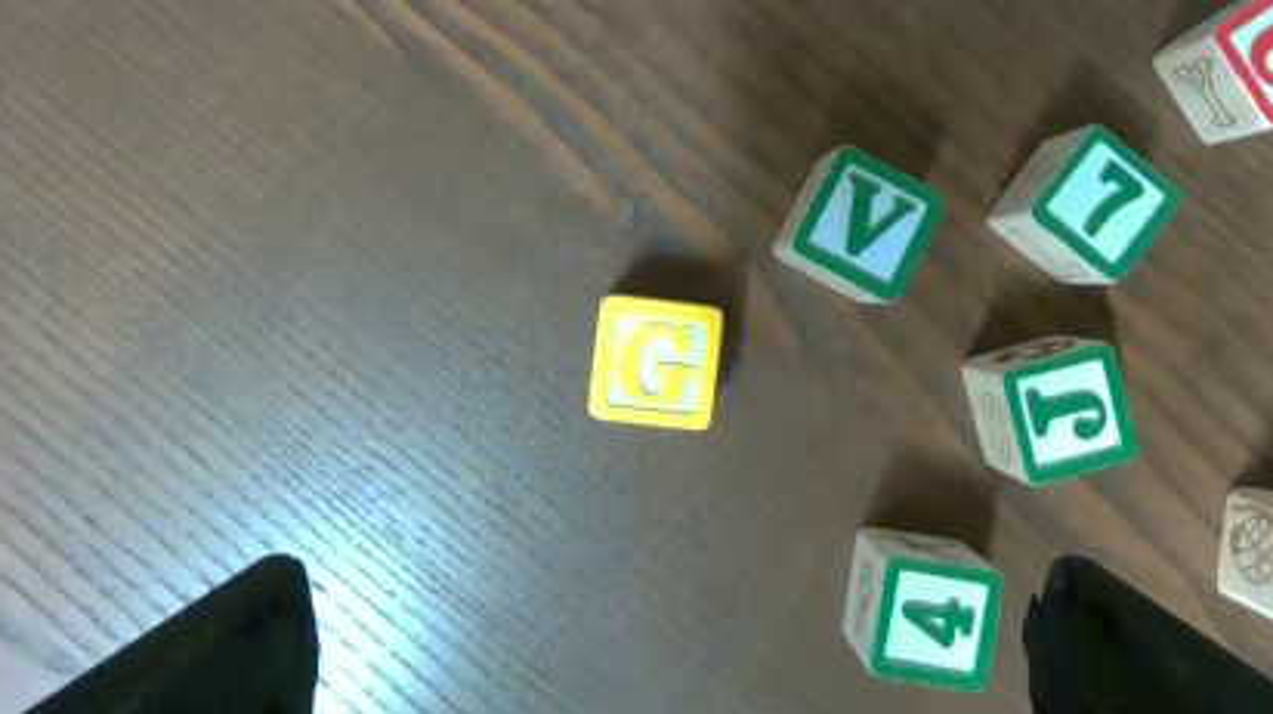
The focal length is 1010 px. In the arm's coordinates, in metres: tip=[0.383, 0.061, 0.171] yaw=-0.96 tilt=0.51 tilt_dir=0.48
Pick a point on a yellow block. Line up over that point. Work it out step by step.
Yellow block: pixel (653, 369)
Going straight down, the gripper lands at: (614, 431)
Offset right in the picture ~ 0.008 m
Offset up in the picture ~ 0.015 m
Picture right, in the arm's axes = (cos(yaw), sin(yaw)) = (cos(-0.96), sin(-0.96)) = (0.574, -0.819)
Picture up, in the arm's axes = (-sin(yaw), cos(yaw)) = (0.819, 0.574)
Move = offset right * picture right + offset up * picture up = 0.008 * (0.574, -0.819) + 0.015 * (0.819, 0.574) = (0.017, 0.002) m
New position = tip + move = (0.383, 0.061) + (0.017, 0.002) = (0.400, 0.063) m
Length of the move = sqrt(0.017**2 + 0.002**2) = 0.017 m
Lined up before the move (within 0.02 m)? 0.017 < 0.02, so yes
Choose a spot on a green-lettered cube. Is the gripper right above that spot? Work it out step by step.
Green-lettered cube: pixel (922, 604)
Going straight down, the gripper lands at: (614, 431)
Offset right in the picture ~ 0.076 m
Offset up in the picture ~ -0.043 m
Picture right, in the arm's axes = (cos(yaw), sin(yaw)) = (cos(-0.96), sin(-0.96)) = (0.574, -0.819)
Picture up, in the arm's axes = (-sin(yaw), cos(yaw)) = (0.819, 0.574)
Move = offset right * picture right + offset up * picture up = 0.076 * (0.574, -0.819) + (-0.043) * (0.819, 0.574) = (0.008, -0.087) m
New position = tip + move = (0.383, 0.061) + (0.008, -0.087) = (0.391, -0.026) m
Length of the move = sqrt(0.008**2 + (-0.087)**2) = 0.087 m
Lined up (within 0.02 m)? 0.087 >= 0.02, so no
